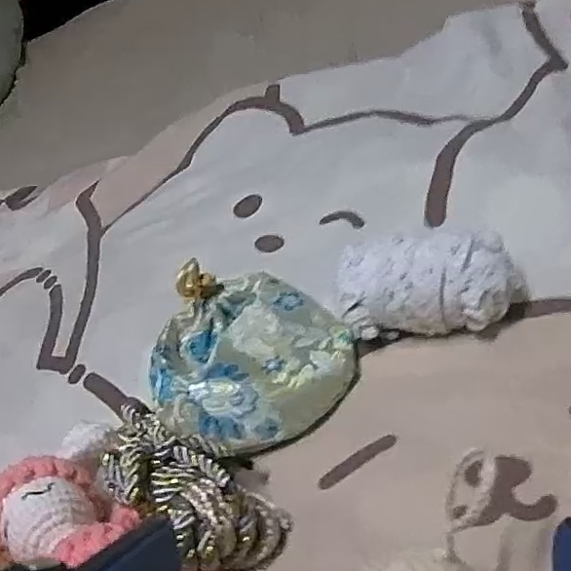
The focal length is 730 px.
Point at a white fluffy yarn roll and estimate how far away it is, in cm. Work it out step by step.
Pixel: (438, 282)
Edge pixels: (337, 293), (521, 274)
Size in pixels = sqrt((521 - 337)^2 + (293 - 274)^2) = 185 px
Actual size: about 7.8 cm
Distance = focal length * actual size / size in pixels = 730 * 7.8 / 185 = 30.8 cm
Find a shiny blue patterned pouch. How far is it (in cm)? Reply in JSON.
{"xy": [254, 361], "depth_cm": 30.4}
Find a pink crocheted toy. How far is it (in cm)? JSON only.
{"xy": [43, 510], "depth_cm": 27.6}
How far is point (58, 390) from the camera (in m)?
0.379
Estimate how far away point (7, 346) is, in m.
0.431
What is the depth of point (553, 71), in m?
0.427
